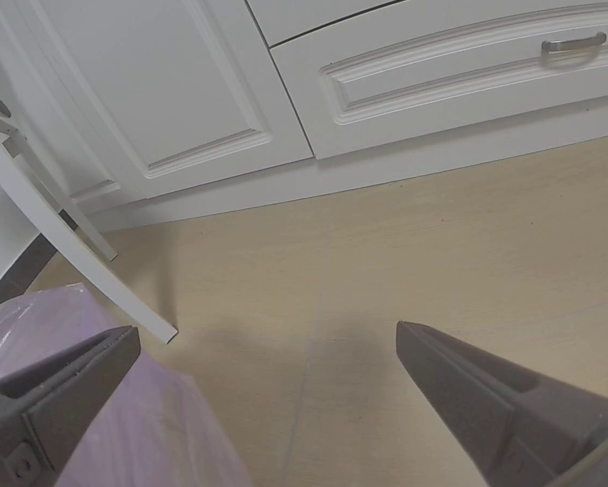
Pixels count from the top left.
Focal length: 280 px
Depth check: which is nearer the camera, the point at <446, 50> or the point at <180, 200>?
The point at <446, 50>.
Depth check: which is nearer the camera, the point at <116, 98> or the point at <49, 185>?
The point at <116, 98>.
Depth check: which is nearer the camera, the point at <86, 265> or the point at <117, 129>?
The point at <86, 265>.
Distance from the point at <116, 98> to the point at <117, 129>? Report lengths in centimeters. No need to be exact.
7 cm.
how far between the point at <446, 50> and the point at <368, 261>
Report lengths in centimeters. No need to be exact.
29 cm.
Let me check the distance from the point at <86, 265> to the point at <49, 185>. Report lengths in centimeters. No need to be exact.
37 cm.
